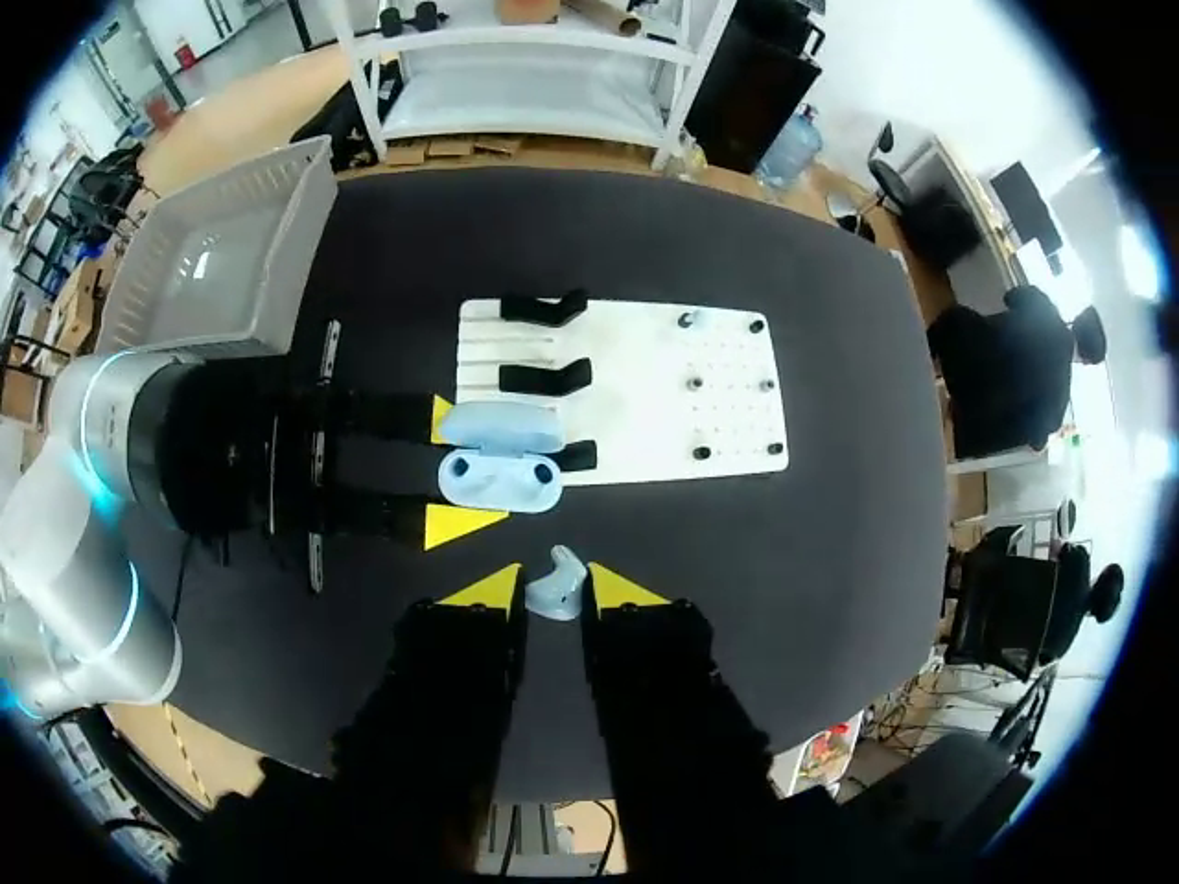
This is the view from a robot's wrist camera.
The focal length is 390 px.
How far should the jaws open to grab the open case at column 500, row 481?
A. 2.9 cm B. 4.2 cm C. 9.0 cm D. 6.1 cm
B. 4.2 cm
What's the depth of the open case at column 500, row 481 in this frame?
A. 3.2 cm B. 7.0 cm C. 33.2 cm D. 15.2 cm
D. 15.2 cm
